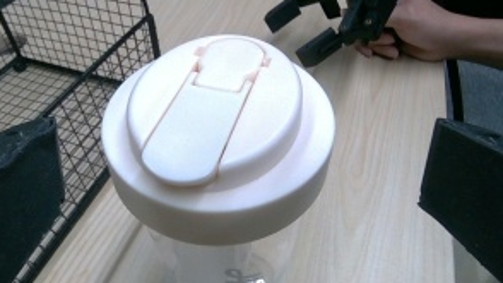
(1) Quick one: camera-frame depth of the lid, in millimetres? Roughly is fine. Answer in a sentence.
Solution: Its depth is about 120 mm.
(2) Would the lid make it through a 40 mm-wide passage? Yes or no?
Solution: No.
